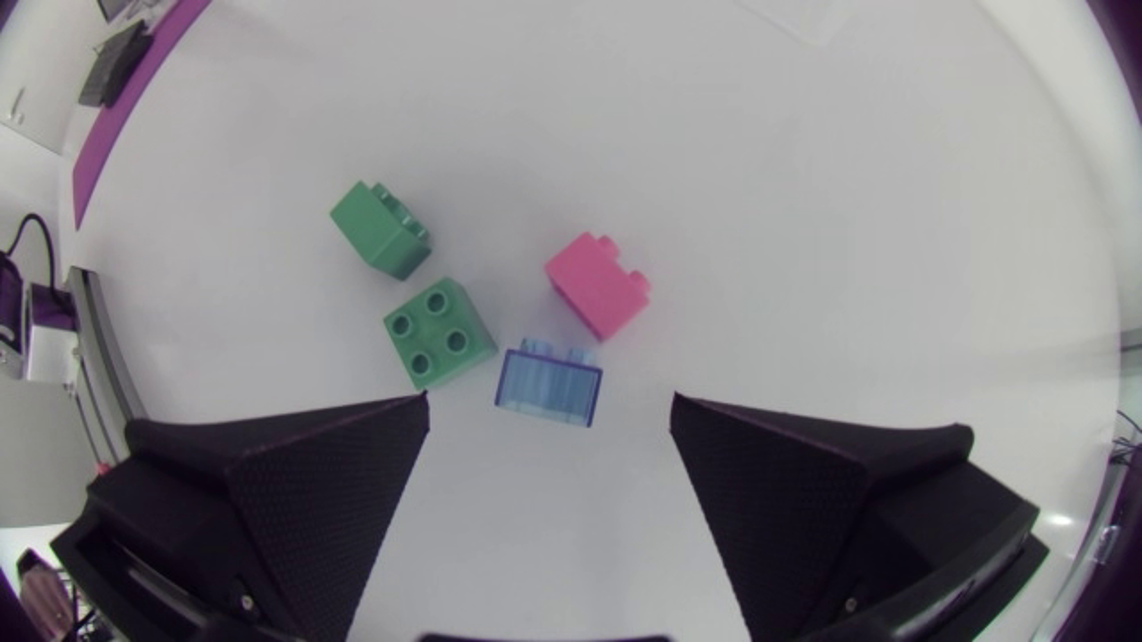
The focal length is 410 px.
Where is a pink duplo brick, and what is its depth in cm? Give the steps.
Location: (600, 291)
Edges: (568, 246), (630, 318)
Apparent size = √((630 - 568)² + (318 - 246)²) = 95 px
Physical size ≈ 3.1 cm
Depth = focal length × physical size / apparent size = 410 × 3.1 / 95 = 13.4 cm
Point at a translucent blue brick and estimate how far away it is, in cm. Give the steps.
Location: (548, 386)
Edges: (502, 369), (597, 391)
Apparent size = √((597 - 502)² + (391 - 369)²) = 98 px
Physical size ≈ 3.1 cm
Depth = focal length × physical size / apparent size = 410 × 3.1 / 98 = 13.0 cm
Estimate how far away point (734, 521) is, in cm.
6.9
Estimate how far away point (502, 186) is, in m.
0.170
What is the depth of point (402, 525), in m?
0.151
